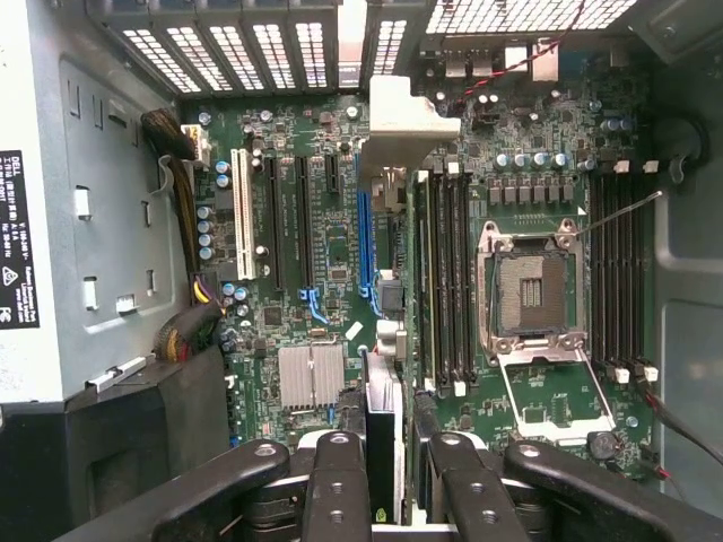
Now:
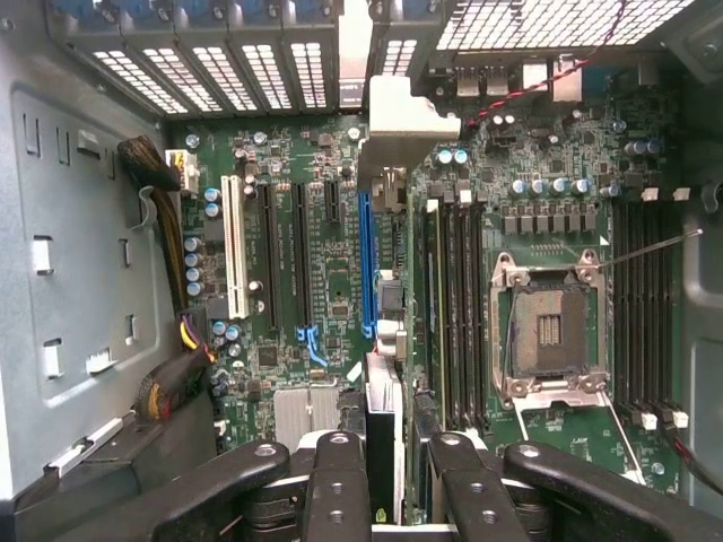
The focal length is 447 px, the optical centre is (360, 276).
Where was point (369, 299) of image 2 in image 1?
[366, 264]
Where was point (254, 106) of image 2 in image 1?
[261, 86]
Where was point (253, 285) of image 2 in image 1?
[260, 249]
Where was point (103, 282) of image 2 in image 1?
[129, 236]
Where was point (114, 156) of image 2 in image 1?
[138, 126]
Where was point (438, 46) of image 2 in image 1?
[428, 30]
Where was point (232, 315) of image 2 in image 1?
[240, 277]
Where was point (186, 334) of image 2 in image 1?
[200, 291]
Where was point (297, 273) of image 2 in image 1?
[300, 240]
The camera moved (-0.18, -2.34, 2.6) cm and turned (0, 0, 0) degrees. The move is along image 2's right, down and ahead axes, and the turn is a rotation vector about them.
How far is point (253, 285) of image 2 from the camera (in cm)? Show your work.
Same point in image 1: (260, 249)
Lens distortion: small
Without the rotation = (260, 249) rotated by (0, 0, 0) degrees = (260, 249)
Shift in y = 249 - 285 = -36 px
Pixels from centre = 249 - 276 = -27 px
Depth = (focal length × move down - pixels from centre × move ahead) / shift = (447 × (-2.34) - (-27) × 2.6) / (-36) = (-1045.98 - (-70.2)) / (-36) = -975.78 / (-36) = 27.1 cm
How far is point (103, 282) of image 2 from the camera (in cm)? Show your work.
Same point in image 1: (129, 236)
Lens distortion: small
Without the rotation = (129, 236) rotated by (0, 0, 0) degrees = (129, 236)
Shift in y = 236 - 282 = -46 px
Pixels from centre = 236 - 276 = -40 px
Depth = (focal length × move down - pixels from centre × move ahead) / shift = (447 × (-2.34) - (-40) × 2.6) / (-46) = (-1045.98 - (-104)) / (-46) = -941.98 / (-46) = 20.5 cm
